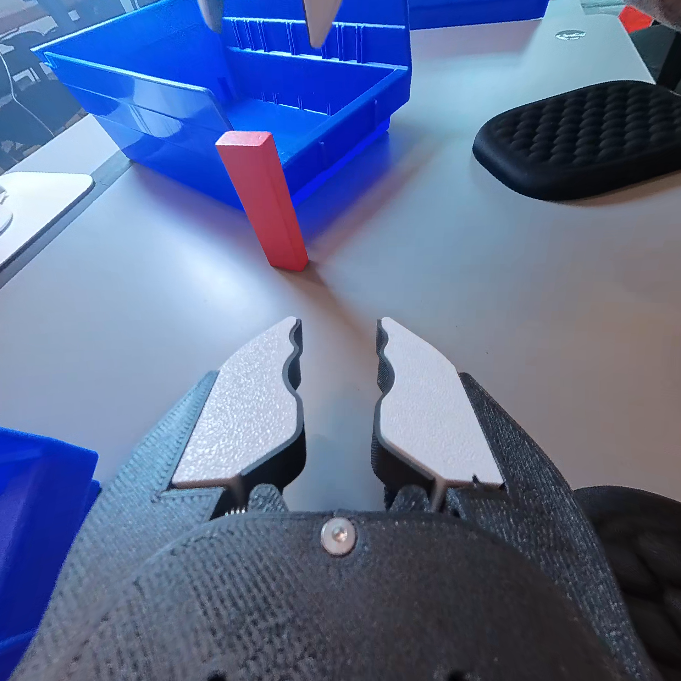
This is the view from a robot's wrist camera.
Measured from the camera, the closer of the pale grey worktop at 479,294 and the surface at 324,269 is the pale grey worktop at 479,294.
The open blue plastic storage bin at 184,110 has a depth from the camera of 19 centimetres.
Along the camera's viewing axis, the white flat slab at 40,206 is 32 centimetres out.
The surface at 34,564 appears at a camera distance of 11 centimetres.
